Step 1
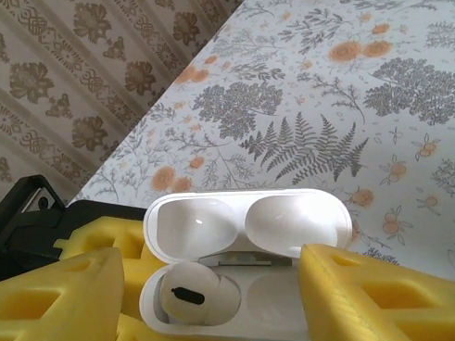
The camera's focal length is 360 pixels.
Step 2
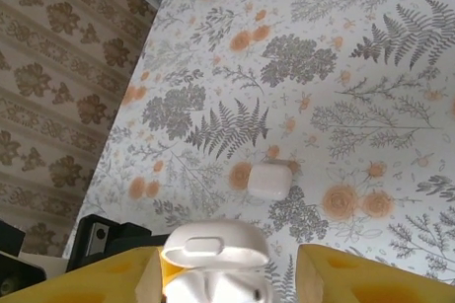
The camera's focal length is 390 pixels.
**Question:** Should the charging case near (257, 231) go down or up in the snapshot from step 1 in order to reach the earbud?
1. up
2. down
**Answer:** 2. down

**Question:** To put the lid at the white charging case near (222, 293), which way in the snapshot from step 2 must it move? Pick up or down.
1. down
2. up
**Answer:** 1. down

